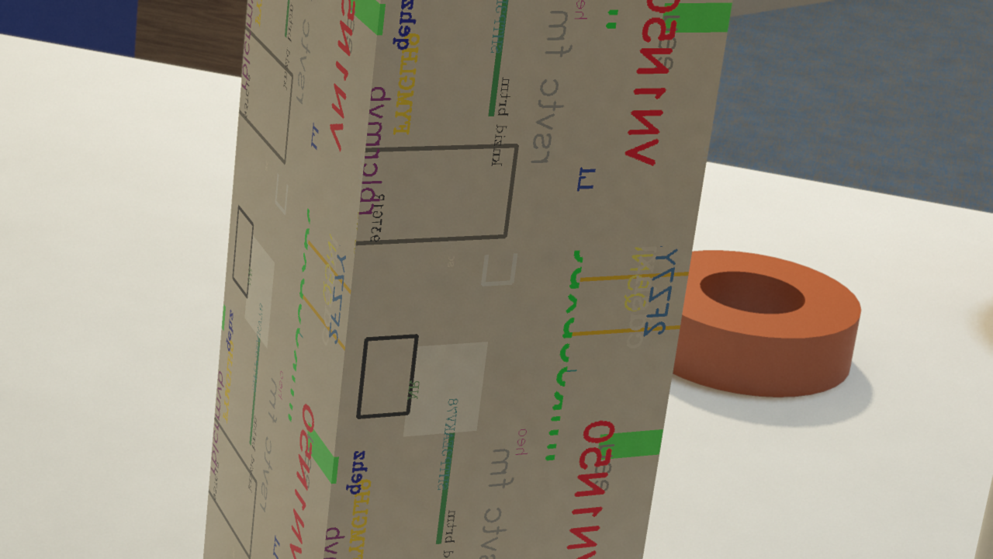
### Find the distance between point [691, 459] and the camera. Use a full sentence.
From the lens, point [691, 459] is about 64.6 cm away.

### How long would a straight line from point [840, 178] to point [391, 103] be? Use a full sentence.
The vector from point [840, 178] to point [391, 103] has a length of 333.7 cm.

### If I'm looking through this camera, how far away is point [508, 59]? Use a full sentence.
Point [508, 59] is at a depth of 43.6 cm.

